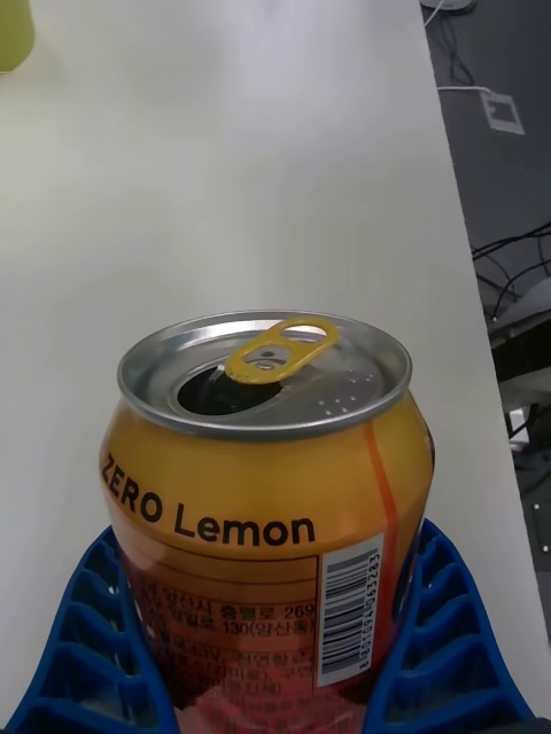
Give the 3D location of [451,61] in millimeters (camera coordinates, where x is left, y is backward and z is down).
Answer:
(-759, -1907, -1317)

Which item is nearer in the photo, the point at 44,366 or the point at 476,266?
the point at 44,366

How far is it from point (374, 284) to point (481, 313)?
0.339ft

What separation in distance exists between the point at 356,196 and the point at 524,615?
1.229ft

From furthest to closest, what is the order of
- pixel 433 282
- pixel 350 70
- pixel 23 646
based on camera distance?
pixel 350 70 > pixel 433 282 > pixel 23 646

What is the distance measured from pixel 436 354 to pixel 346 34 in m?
0.428

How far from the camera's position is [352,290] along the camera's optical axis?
1.290 ft

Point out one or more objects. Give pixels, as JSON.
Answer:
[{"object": "can", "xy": [266, 493]}]

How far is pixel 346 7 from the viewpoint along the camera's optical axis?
0.564 meters

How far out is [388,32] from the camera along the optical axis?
55.9 cm

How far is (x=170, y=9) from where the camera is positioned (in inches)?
19.81

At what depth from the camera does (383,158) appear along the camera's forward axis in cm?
46.7

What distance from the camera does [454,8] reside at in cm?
206.1

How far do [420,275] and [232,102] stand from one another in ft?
0.866

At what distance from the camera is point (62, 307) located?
1.116ft

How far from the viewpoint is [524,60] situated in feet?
6.537

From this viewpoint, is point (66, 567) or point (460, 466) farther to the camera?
point (460, 466)

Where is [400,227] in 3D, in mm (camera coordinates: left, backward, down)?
(-121, -432, -137)
